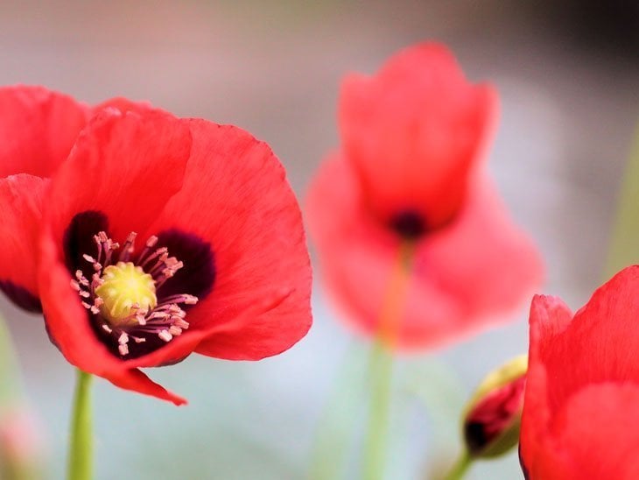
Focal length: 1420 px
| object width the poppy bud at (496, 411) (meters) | 0.013 |
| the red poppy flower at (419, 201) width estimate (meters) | 0.065 |
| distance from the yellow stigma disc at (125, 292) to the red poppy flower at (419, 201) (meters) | 0.155 |
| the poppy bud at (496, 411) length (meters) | 0.027 |
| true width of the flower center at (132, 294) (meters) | 0.030 |
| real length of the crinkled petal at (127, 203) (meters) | 0.054 |
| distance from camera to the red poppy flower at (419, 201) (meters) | 0.461 |
